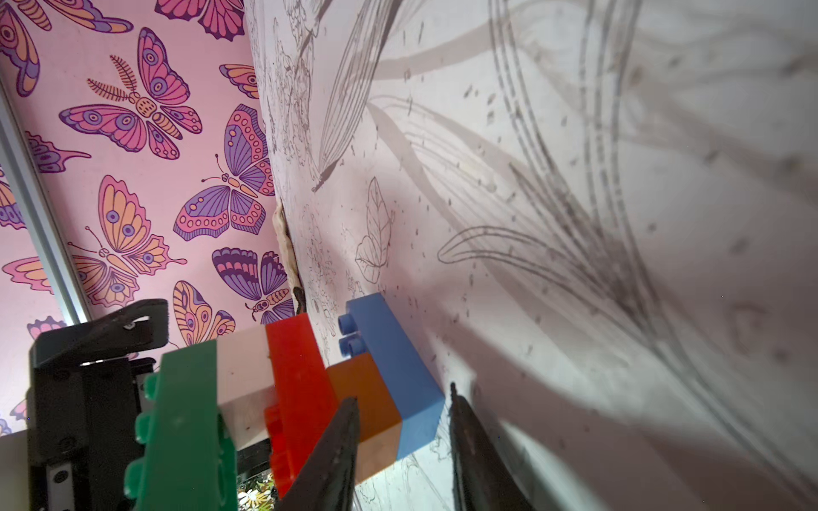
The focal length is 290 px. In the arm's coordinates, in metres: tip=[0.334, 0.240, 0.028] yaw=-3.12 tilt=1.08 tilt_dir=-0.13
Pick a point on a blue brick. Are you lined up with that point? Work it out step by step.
Blue brick: pixel (413, 387)
Spot straight below the gripper: (455, 389)
Offset right in the image ≈ -0.013 m
Offset up in the image ≈ -0.006 m
Image right, in the arm's axes = (cos(yaw), sin(yaw)) = (cos(-3.12), sin(-3.12)) = (-1.000, -0.022)
Image up, in the arm's axes = (-sin(yaw), cos(yaw)) = (0.022, -1.000)
Move = offset right * image right + offset up * image up = -0.013 * (-1.000, -0.022) + (-0.006) * (0.022, -1.000) = (0.013, 0.006) m
Target = tip + move = (0.334, 0.240) + (0.013, 0.006) = (0.347, 0.246) m
Length of the move = sqrt(0.013^2 + 0.006^2) = 0.014 m
Lined up (within 0.02 m)? 0.014 < 0.02, so yes
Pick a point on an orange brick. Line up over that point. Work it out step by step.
Orange brick: pixel (356, 380)
Spot straight below the gripper: (455, 389)
Offset right in the image ≈ -0.024 m
Offset up in the image ≈ -0.002 m
Image right, in the arm's axes = (cos(yaw), sin(yaw)) = (cos(-3.12), sin(-3.12)) = (-1.000, -0.022)
Image up, in the arm's axes = (-sin(yaw), cos(yaw)) = (0.022, -1.000)
Move = offset right * image right + offset up * image up = -0.024 * (-1.000, -0.022) + (-0.002) * (0.022, -1.000) = (0.024, 0.003) m
Target = tip + move = (0.334, 0.240) + (0.024, 0.003) = (0.358, 0.243) m
Length of the move = sqrt(0.024^2 + 0.003^2) = 0.024 m
Lined up to begin with (within 0.02 m)? 0.024 >= 0.02, so no
